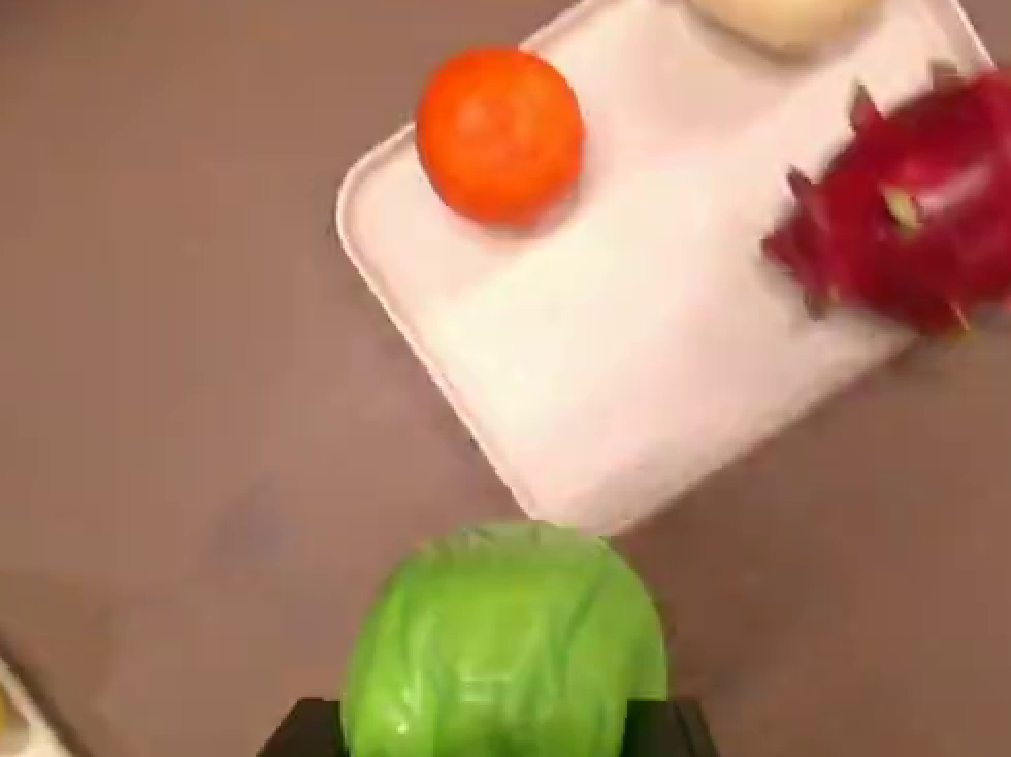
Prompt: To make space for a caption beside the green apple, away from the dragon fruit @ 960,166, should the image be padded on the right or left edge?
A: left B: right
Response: A: left

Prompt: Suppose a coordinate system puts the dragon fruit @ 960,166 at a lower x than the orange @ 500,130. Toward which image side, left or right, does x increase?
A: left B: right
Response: A: left

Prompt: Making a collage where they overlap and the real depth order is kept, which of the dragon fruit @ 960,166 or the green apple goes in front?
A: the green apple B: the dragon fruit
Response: A: the green apple

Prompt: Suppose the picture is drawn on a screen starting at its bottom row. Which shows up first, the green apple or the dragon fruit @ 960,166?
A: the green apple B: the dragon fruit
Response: A: the green apple

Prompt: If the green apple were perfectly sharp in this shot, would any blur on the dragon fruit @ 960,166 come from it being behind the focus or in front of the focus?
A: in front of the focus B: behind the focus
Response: B: behind the focus

